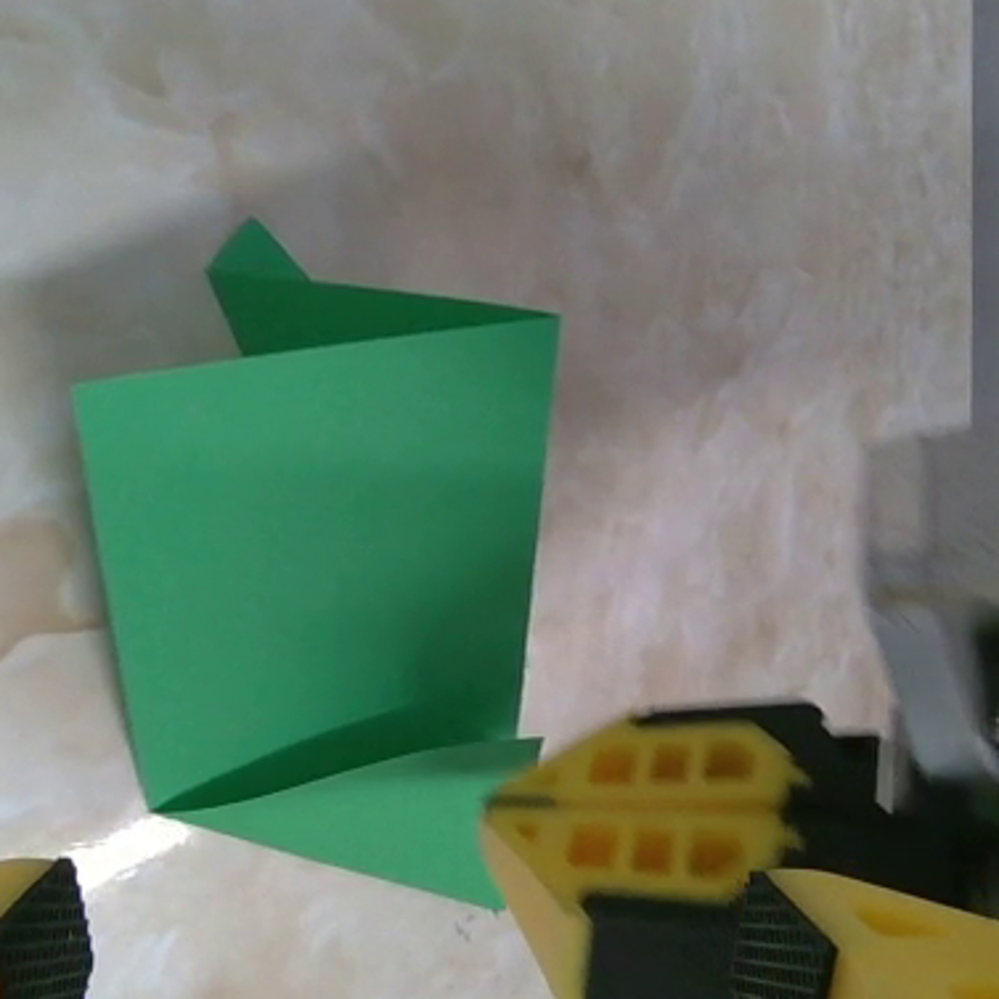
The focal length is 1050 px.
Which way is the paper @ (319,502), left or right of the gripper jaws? Left.
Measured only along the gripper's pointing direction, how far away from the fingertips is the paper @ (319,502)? 12.1 centimeters.
